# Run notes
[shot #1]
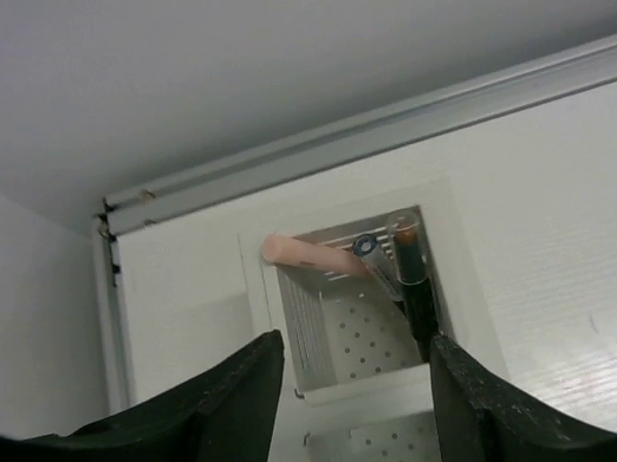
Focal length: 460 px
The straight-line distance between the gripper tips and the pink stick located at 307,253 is 86 mm.
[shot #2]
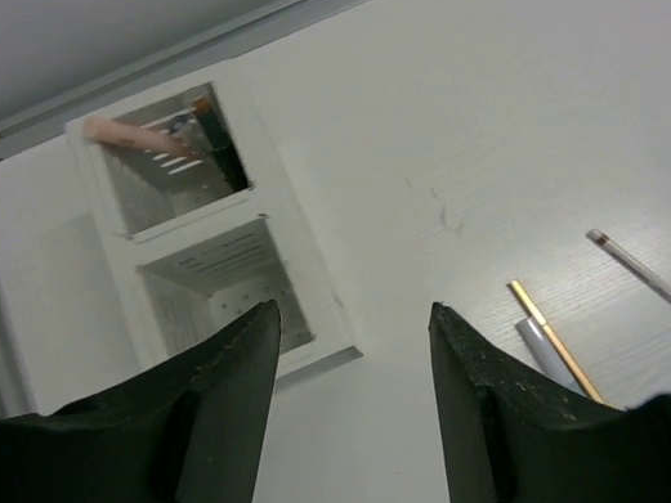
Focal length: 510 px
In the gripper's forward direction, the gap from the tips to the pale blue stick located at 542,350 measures 102 mm.
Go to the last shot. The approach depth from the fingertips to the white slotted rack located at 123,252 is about 95 mm.
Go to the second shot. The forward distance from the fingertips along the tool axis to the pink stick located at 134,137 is 164 mm.
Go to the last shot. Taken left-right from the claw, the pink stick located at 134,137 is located 137 mm to the left.
